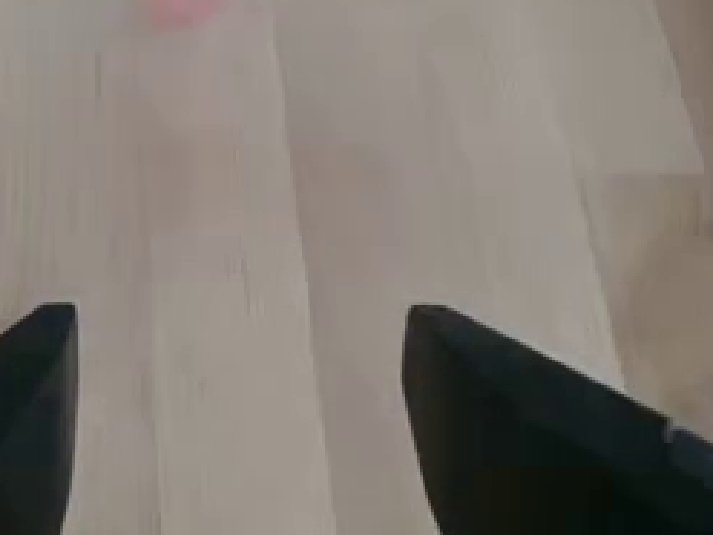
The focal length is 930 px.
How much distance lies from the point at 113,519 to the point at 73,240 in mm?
77

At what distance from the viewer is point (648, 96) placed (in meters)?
0.340

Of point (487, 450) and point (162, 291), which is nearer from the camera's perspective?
point (487, 450)

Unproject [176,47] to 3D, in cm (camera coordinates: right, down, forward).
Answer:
(-5.6, -6.9, 28.8)

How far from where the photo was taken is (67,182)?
26.3cm

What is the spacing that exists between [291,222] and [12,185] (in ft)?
0.272

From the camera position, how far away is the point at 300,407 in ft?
0.875

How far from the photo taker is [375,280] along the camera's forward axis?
11.27 inches

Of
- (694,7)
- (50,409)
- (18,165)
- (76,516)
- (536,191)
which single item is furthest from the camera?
(694,7)

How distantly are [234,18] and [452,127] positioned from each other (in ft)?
0.256

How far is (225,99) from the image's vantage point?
28.8 centimetres

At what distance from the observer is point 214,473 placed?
0.831ft

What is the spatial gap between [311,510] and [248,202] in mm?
89

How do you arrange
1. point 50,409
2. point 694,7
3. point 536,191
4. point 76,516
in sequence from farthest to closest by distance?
point 694,7
point 536,191
point 76,516
point 50,409

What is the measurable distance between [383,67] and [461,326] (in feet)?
0.711

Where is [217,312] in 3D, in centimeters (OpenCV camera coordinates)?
(-4.0, 1.3, 26.7)

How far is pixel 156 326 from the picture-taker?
0.852ft

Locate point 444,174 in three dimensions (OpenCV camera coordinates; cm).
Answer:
(2.6, -3.0, 30.5)

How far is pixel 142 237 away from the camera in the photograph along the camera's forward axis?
0.873 feet

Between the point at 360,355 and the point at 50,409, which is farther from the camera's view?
the point at 360,355

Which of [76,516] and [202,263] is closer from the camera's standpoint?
[76,516]

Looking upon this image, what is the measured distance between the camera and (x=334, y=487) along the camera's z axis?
26.4 cm

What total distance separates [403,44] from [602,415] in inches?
9.68
